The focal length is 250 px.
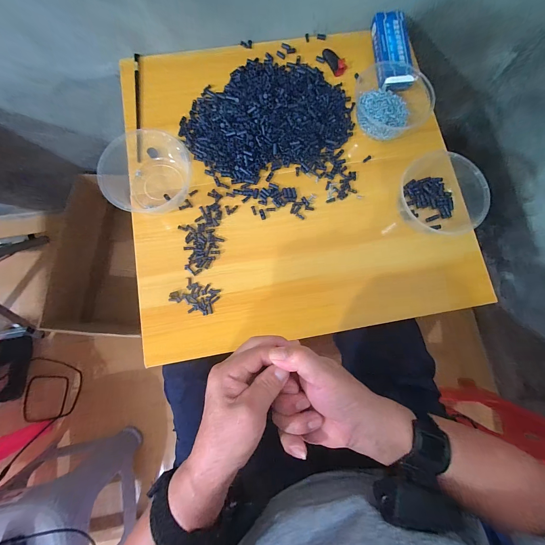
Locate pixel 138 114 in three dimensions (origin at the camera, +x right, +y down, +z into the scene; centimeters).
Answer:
(-25.4, -30.0, 48.1)

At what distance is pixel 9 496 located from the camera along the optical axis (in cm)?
58.0

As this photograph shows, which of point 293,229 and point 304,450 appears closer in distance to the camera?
point 304,450

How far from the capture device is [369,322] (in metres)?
0.411

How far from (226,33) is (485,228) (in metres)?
0.908

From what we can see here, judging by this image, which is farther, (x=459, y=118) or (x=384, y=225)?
(x=459, y=118)

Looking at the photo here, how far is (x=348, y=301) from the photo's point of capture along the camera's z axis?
16.45 inches

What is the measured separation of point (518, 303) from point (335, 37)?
89.4 centimetres

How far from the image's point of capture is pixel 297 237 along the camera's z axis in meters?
0.442

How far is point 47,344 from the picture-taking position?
88.5 cm

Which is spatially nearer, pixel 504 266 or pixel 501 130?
pixel 501 130

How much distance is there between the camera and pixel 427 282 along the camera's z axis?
415mm

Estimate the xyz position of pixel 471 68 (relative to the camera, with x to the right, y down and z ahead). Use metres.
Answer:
(0.542, -0.557, 0.692)

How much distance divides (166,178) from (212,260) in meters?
0.173

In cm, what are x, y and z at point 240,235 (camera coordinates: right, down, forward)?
(-5.6, -6.4, 44.4)

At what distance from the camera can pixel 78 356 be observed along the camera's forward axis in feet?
2.868

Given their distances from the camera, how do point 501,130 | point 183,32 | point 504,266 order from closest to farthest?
1. point 183,32
2. point 501,130
3. point 504,266

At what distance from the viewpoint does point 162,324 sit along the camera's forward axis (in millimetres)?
410

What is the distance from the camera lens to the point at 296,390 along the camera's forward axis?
25.2cm

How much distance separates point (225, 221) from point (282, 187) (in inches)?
4.69

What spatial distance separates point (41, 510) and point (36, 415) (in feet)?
1.533

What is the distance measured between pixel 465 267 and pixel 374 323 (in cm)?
18.0

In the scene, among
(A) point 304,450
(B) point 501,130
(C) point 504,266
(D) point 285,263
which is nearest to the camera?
(A) point 304,450
